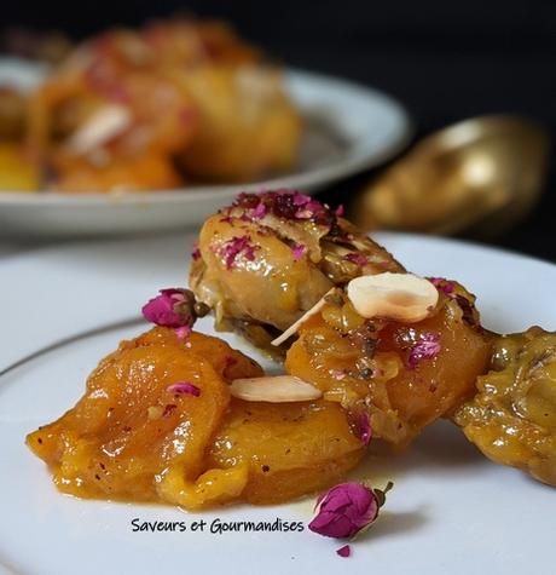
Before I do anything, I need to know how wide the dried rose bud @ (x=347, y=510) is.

It measures about 0.9 cm.

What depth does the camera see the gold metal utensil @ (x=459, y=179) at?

53.1 cm, roughly.

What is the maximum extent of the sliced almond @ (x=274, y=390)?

I'd put the sliced almond @ (x=274, y=390) at 1.7 cm.

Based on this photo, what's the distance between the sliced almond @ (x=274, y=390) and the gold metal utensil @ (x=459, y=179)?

roughly 21.4 cm

